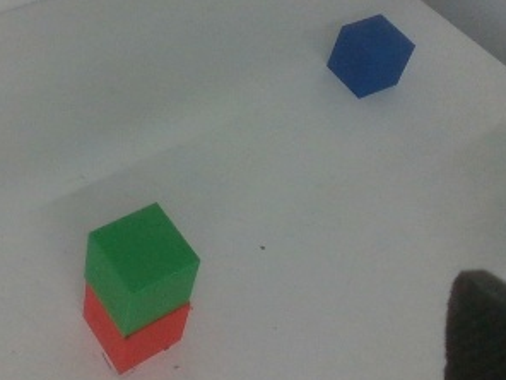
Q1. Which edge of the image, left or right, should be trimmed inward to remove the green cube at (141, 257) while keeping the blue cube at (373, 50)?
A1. Left

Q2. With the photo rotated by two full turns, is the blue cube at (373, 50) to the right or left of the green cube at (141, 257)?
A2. Right

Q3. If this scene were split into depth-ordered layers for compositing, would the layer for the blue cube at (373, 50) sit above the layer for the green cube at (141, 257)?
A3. No

